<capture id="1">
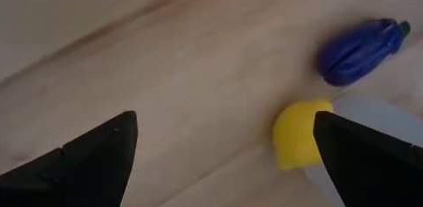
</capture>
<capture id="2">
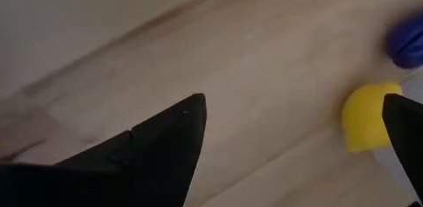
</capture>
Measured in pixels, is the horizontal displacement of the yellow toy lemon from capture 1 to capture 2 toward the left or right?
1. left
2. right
2
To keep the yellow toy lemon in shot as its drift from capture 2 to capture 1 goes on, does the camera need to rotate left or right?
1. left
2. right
1
